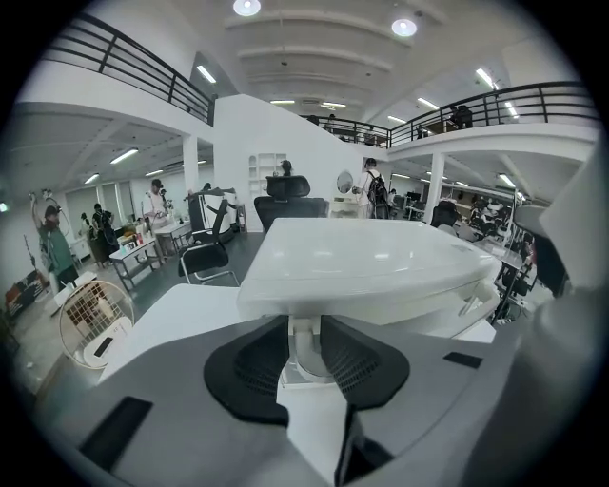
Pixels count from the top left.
[request] which one closer to camera, the point at column 383, row 118 or the point at column 216, row 142?
[reply] point at column 216, row 142
[request] What's the range from the camera to the point at column 326, row 182 (feet)? Leave out the unit.
[reply] 12.3
[request] What depth does the camera see the point at column 229, row 163 at (feet)? Leave out the unit.
[reply] 10.7
